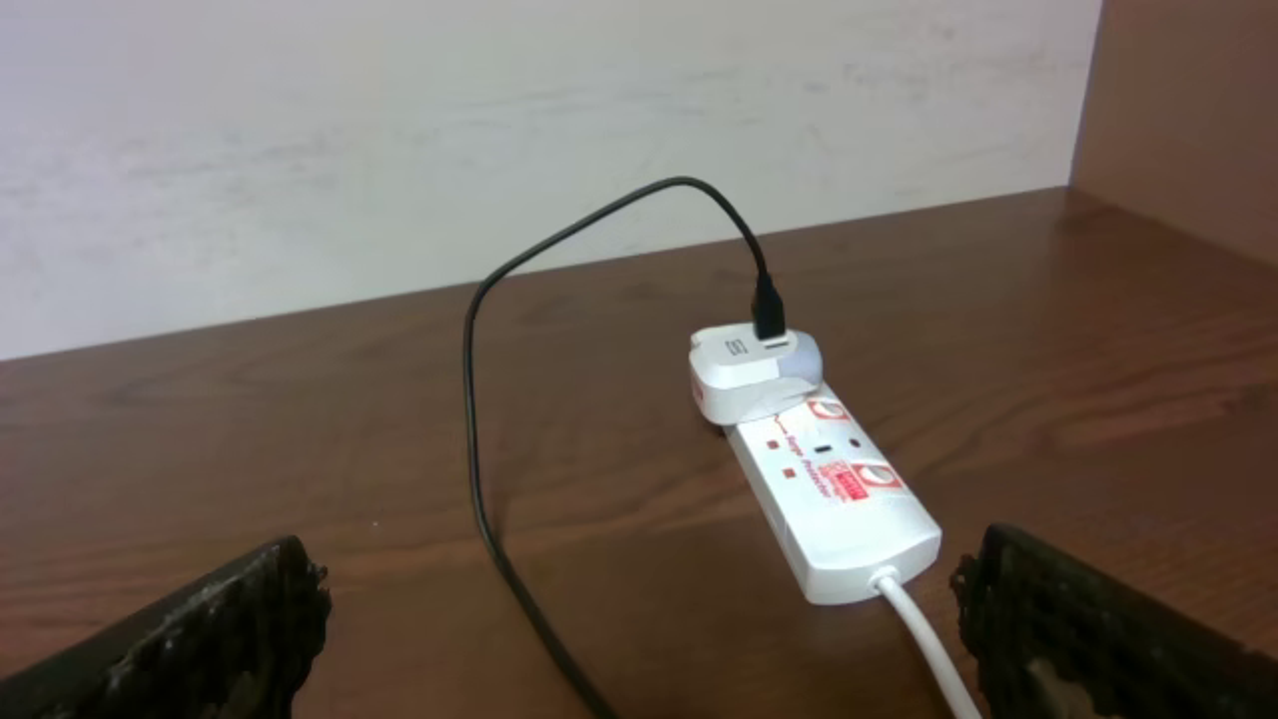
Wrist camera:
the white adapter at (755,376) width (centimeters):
6.9
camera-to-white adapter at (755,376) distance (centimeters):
34.2
